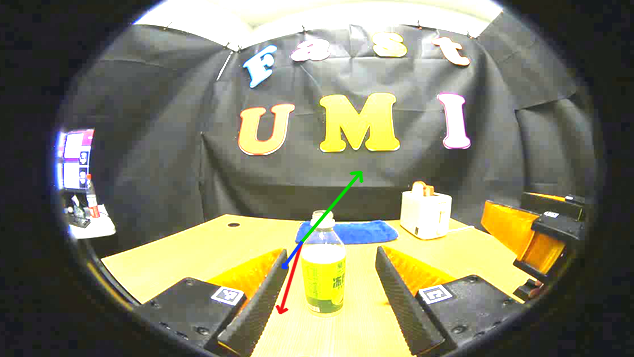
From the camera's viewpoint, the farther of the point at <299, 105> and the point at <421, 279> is the point at <299, 105>.
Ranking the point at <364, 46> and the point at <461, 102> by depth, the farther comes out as the point at <364, 46>.
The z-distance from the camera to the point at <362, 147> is 73.2 cm.
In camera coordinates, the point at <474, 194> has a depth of 59.3 cm.
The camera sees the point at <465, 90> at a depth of 59.1 cm.
